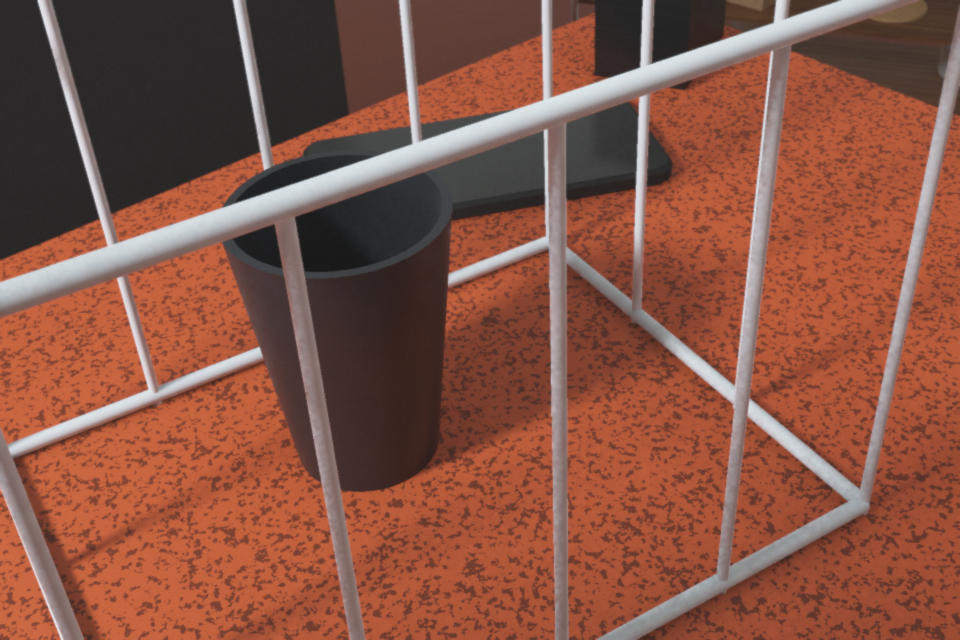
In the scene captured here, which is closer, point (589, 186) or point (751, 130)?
point (589, 186)

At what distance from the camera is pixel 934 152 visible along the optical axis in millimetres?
295

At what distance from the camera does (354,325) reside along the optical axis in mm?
339

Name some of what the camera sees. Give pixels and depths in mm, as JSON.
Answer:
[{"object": "cup", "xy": [357, 316], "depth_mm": 337}]

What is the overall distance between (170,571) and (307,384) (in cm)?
16.6

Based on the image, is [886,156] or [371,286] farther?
[886,156]

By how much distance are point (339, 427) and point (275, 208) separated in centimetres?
17.5

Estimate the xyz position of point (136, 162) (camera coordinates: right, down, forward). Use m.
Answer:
(-0.262, -0.120, 0.930)

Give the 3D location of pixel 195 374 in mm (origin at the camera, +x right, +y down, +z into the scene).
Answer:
(-101, 19, 431)

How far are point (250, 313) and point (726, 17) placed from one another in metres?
1.405

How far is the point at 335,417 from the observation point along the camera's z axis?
1.199 ft

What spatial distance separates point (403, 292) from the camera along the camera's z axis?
1.111 ft

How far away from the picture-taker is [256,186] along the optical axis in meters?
0.367

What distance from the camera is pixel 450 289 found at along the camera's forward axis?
0.474 m

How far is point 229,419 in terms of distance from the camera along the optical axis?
16.56 inches

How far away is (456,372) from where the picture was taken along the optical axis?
17.11 inches

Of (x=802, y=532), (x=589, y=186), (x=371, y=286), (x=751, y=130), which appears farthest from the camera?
(x=751, y=130)

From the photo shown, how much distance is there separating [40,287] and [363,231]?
0.208 metres
